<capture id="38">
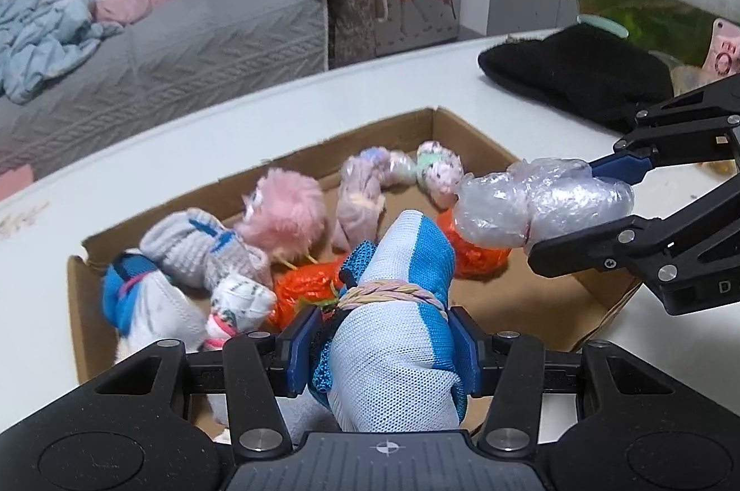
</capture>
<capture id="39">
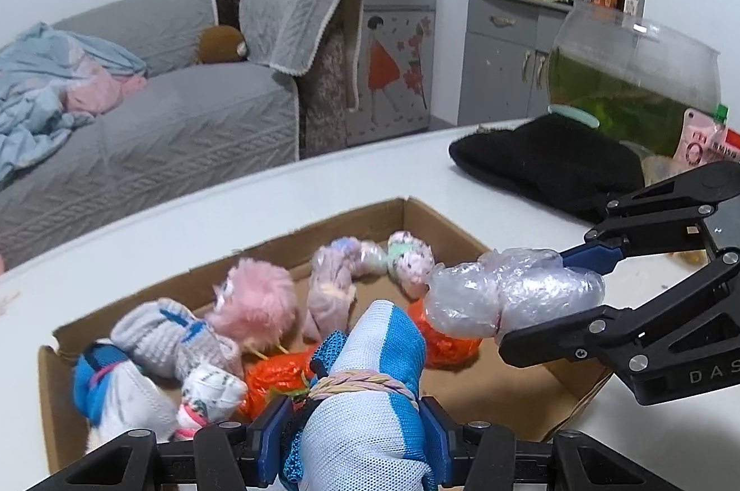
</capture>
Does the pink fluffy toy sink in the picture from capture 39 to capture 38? no
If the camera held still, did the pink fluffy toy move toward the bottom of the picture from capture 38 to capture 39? yes
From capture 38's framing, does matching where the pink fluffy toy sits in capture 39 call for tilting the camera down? no
